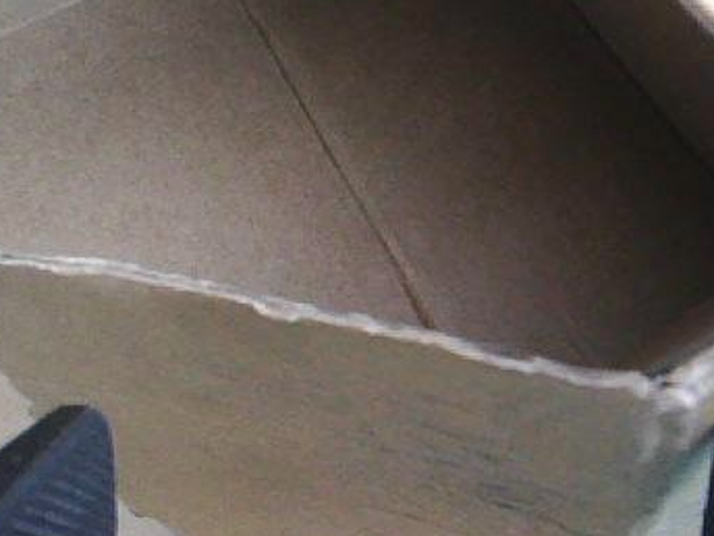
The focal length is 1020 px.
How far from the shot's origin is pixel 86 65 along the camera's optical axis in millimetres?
362

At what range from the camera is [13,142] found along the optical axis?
1.161 feet

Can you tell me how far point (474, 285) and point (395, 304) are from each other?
24mm

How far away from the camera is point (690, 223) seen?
29.4cm

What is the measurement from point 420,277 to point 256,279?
0.165 feet

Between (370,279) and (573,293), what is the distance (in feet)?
0.196

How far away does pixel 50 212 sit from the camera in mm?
338

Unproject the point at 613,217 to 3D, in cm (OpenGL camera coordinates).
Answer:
(7.6, 1.5, -29.9)

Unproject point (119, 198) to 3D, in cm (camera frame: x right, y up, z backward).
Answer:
(-7.7, 2.3, -33.6)

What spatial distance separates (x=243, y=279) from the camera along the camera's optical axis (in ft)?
1.030

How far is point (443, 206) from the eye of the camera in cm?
31.1

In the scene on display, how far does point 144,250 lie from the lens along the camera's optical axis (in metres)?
0.326

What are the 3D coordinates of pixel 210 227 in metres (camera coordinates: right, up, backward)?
(-0.046, 0.013, -0.324)

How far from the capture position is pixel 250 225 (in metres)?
0.322

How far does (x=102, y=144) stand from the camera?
34.7cm
